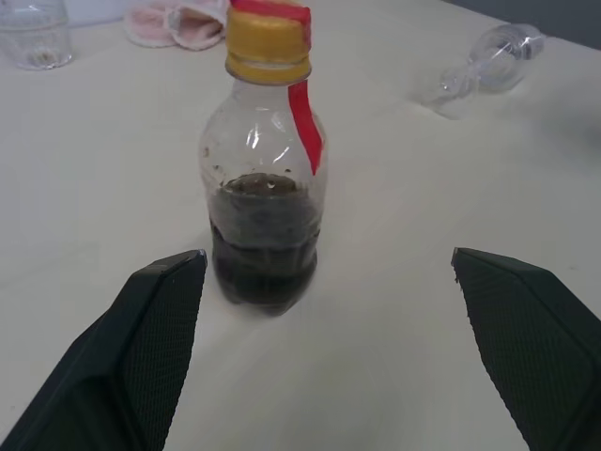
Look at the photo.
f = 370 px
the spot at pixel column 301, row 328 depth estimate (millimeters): 219
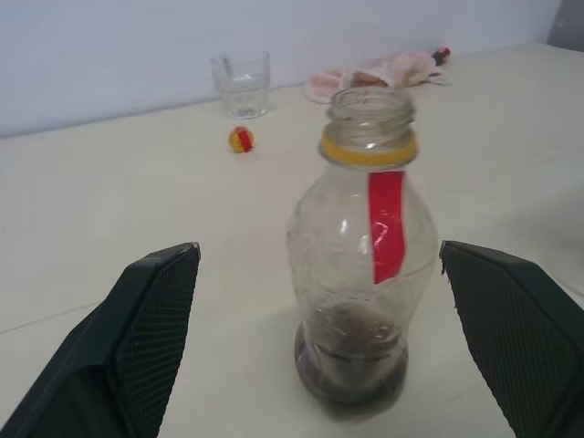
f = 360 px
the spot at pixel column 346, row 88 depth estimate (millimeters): 536
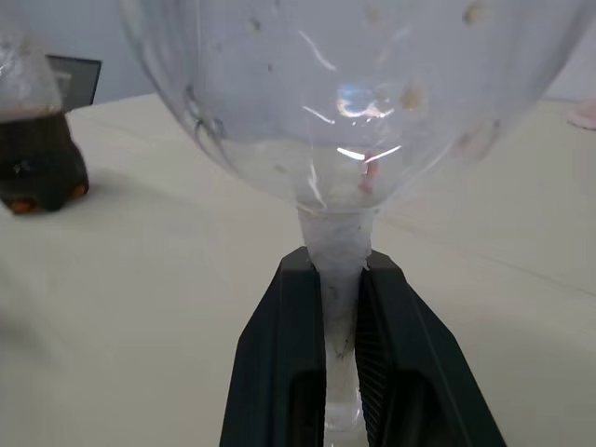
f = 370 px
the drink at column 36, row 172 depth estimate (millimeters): 250
